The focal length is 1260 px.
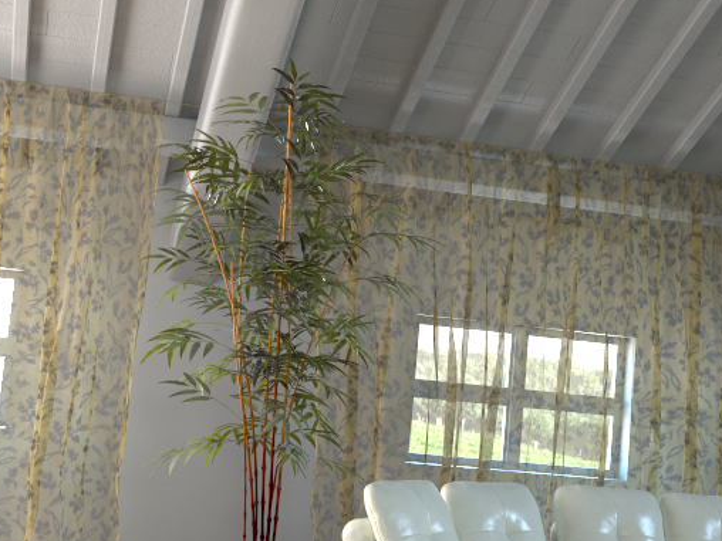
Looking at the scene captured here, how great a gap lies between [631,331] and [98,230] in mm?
5588

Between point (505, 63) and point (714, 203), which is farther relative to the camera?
point (714, 203)

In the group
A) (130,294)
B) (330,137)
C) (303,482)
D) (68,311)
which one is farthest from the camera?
(130,294)

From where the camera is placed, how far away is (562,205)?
1265 cm

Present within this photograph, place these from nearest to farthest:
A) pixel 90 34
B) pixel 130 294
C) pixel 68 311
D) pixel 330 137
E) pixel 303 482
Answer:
pixel 330 137
pixel 90 34
pixel 303 482
pixel 68 311
pixel 130 294

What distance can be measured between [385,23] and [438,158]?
6.27 meters

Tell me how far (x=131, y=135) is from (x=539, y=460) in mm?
5407

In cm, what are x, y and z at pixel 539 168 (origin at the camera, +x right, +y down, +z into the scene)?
(179, -103, 1272)

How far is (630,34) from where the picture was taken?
668cm

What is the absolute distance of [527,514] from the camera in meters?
5.16

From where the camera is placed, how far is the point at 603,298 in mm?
12714

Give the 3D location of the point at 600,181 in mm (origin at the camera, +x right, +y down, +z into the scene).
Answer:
(2381, -896, 12605)

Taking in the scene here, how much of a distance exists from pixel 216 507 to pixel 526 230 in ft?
20.2

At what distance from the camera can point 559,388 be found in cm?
2088

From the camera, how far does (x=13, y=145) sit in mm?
13827

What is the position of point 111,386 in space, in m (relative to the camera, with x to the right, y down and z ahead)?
(-2.62, 1.22, 13.23)

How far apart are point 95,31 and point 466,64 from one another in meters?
2.00

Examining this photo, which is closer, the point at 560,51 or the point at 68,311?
the point at 560,51

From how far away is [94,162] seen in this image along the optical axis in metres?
13.2

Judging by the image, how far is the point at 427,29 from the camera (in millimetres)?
6599

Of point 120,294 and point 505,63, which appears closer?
point 505,63

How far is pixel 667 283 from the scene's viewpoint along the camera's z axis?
12693 mm

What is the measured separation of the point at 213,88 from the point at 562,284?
23.9ft
